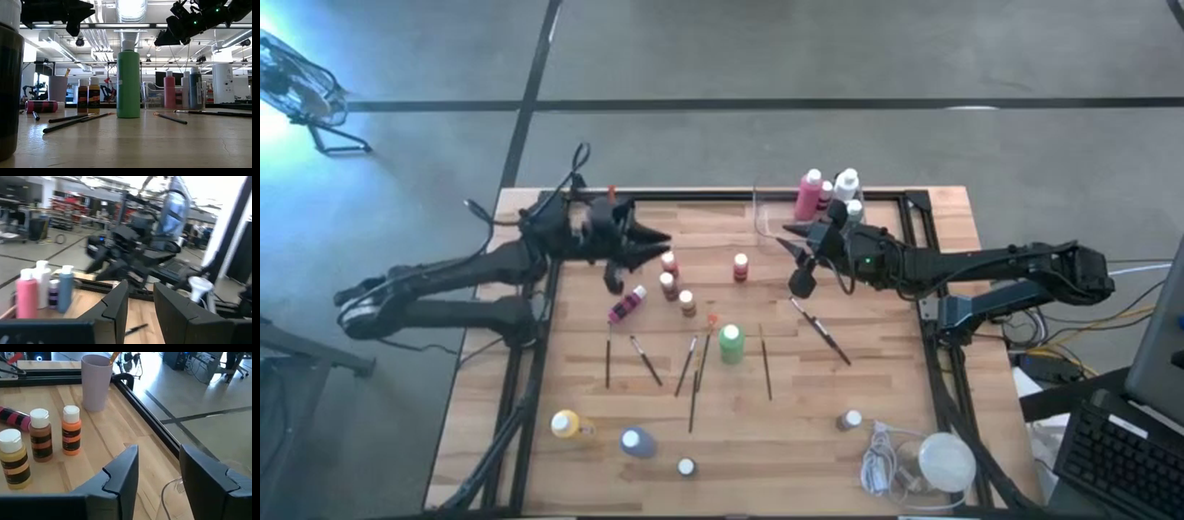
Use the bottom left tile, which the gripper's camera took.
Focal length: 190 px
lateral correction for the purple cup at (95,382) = left
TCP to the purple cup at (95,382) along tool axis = 37.2 cm
